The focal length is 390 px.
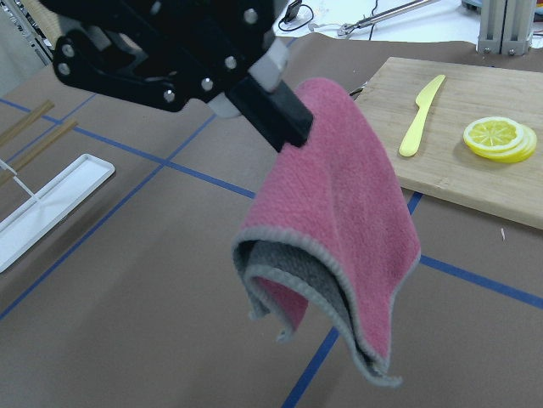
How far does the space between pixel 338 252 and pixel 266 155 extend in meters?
0.437

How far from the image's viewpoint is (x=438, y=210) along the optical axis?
1.422 ft

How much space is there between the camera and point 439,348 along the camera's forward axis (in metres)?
0.338

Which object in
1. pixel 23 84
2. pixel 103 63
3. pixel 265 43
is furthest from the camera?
pixel 23 84

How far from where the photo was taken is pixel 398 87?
577 millimetres

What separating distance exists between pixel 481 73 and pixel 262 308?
50.4 centimetres

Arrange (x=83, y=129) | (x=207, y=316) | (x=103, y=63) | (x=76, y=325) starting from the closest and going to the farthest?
(x=103, y=63), (x=207, y=316), (x=76, y=325), (x=83, y=129)

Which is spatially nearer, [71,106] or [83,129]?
[83,129]

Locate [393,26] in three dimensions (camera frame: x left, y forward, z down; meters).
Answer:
(-0.290, 0.944, -0.423)

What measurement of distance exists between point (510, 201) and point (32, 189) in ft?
2.497

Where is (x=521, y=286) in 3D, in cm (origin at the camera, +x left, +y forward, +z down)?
(-22.4, 35.3, 7.5)

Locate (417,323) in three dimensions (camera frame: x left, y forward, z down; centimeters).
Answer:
(-13.2, 35.8, 11.0)

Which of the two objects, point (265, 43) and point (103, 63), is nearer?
point (265, 43)

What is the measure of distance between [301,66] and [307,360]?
54.6cm

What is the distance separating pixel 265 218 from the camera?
0.509 feet

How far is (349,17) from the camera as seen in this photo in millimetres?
1039

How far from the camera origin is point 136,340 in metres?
0.435

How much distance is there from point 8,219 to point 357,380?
629 millimetres

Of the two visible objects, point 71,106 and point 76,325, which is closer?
point 76,325

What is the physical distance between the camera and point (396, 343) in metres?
0.351

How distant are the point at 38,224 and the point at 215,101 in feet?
1.930

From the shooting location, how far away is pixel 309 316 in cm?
39.4

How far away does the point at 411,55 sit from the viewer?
0.649 meters
